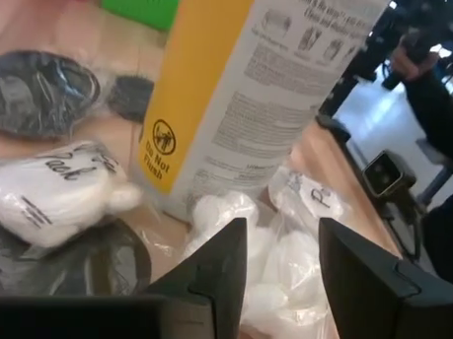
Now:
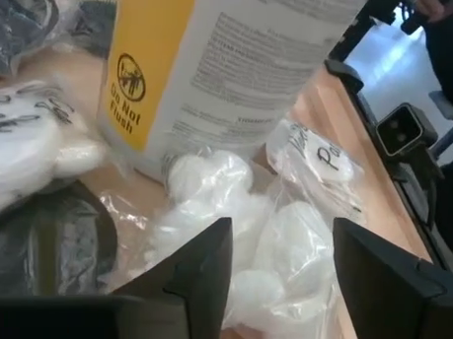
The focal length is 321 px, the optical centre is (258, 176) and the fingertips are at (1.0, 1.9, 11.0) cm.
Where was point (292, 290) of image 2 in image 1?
[294, 299]
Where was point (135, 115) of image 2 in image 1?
[165, 165]
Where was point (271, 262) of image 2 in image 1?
[277, 277]
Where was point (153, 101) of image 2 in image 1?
[181, 154]
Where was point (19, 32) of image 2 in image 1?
[72, 103]
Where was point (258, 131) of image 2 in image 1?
[262, 175]
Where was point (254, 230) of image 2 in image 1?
[261, 255]
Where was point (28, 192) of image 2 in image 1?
[86, 225]
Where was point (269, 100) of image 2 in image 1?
[271, 151]
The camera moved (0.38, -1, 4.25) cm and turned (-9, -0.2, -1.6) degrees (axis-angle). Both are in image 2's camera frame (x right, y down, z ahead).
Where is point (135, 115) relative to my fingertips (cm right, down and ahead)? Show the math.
Match in image 1: (165, 165)
Lens distortion: small
Corrected for the turn = (165, 165) rotated by (9, 0.2, 1.6) degrees = (166, 111)
Shift in x = 166 - 135 = 31 px
Pixels from centre = 166 - 258 = -92 px
Depth = (focal length · move right - pixels from centre · move ahead) / shift = (321 · 0.38 - (-92) · 4.25) / 31 = (121.98 - (-391)) / 31 = 512.98 / 31 = 16.5 cm
Right of the camera = (x - centre x) · depth / focal length = (135 - 258) · 16.5 / 321 = -6.3 cm
Down from the camera = (y - centre y) · depth / focal length = (115 - 176) · 16.5 / 321 = -3.1 cm
Offset = (right, down, depth) - fingertips = (-6.3, -3.1, 16.5) - (1.0, 1.9, 11.0) = (-7.3, -5.0, 5.5) cm
Between the fingers? no
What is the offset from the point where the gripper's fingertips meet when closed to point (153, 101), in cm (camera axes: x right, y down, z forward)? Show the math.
Match in image 1: (181, 154)
Lens distortion: small
Corrected for the turn = (181, 154) rotated by (9, 0.2, 1.6) degrees = (182, 100)
Shift in x = 182 - 153 = 29 px
Pixels from centre = 182 - 258 = -76 px
Depth = (focal length · move right - pixels from centre · move ahead) / shift = (321 · 0.38 - (-76) · 4.25) / 29 = (121.98 - (-323)) / 29 = 444.98 / 29 = 15.3 cm
Right of the camera = (x - centre x) · depth / focal length = (153 - 258) · 15.3 / 321 = -5.0 cm
Down from the camera = (y - centre y) · depth / focal length = (101 - 176) · 15.3 / 321 = -3.6 cm
Offset = (right, down, depth) - fingertips = (-5.0, -3.6, 15.3) - (1.0, 1.9, 11.0) = (-6.0, -5.5, 4.3) cm
Between the fingers? no
